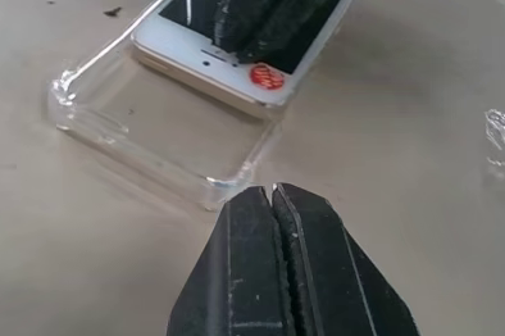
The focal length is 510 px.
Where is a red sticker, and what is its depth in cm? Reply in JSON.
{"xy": [267, 76], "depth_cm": 15.8}
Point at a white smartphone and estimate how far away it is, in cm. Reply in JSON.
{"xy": [172, 37], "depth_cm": 16.1}
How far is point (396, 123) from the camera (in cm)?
18.5
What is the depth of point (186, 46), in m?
0.160
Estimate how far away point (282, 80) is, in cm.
15.9
